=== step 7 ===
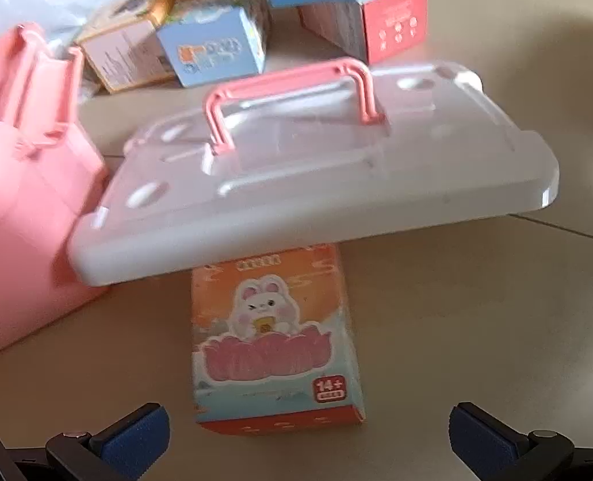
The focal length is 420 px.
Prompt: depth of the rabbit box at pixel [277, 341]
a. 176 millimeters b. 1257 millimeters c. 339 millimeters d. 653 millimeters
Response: a.

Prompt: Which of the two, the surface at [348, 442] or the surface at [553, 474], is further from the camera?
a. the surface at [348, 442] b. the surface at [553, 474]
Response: a.

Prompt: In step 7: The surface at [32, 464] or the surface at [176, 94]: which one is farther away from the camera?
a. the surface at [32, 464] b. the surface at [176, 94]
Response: b.

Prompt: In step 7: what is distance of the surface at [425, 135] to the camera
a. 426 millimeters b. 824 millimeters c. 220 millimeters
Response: c.

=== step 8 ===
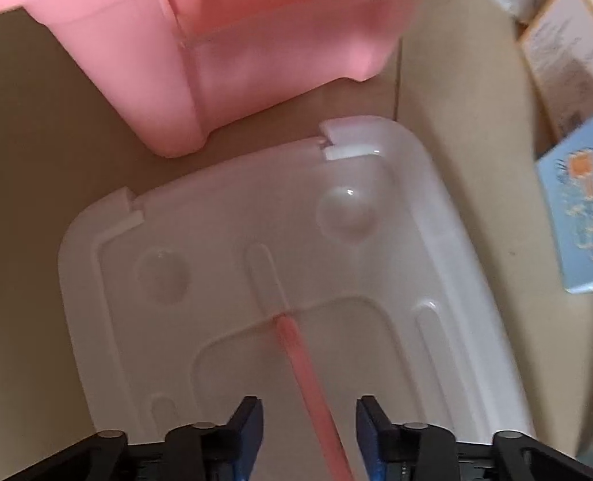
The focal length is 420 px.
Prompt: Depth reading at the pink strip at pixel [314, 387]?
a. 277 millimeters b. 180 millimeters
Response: b.

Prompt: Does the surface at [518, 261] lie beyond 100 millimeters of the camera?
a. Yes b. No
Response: a.

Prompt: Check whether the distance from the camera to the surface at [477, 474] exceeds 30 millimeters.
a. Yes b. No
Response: a.

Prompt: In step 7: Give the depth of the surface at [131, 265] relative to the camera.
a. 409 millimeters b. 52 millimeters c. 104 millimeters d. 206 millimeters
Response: d.

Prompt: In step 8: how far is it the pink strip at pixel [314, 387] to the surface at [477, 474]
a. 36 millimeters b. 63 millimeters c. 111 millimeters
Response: c.

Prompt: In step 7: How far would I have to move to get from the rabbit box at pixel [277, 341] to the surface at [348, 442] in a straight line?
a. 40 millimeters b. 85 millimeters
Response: b.

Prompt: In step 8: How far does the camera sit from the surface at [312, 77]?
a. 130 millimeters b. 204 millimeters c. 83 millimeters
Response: b.

